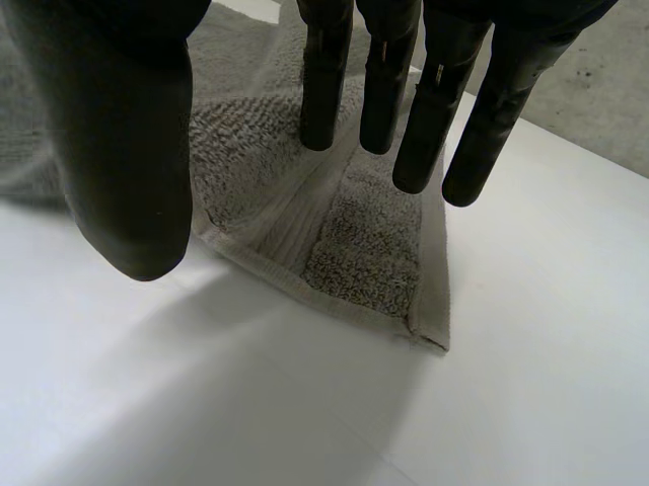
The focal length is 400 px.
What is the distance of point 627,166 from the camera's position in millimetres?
503

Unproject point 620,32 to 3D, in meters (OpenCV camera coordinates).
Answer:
(0.347, -0.240, 0.460)

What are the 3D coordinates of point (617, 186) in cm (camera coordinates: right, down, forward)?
(32.7, -5.9, 43.6)

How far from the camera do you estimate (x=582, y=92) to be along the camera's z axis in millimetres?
500

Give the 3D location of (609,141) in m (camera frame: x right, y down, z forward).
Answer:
(0.367, -0.126, 0.503)

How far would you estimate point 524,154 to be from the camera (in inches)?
16.66

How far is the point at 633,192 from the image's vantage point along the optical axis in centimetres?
43.7

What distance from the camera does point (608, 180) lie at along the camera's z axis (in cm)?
44.3

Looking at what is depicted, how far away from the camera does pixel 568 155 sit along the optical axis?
47.4cm

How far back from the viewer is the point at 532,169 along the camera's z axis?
39.2 cm

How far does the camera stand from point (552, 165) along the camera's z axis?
424 mm

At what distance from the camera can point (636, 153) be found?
1.618 feet
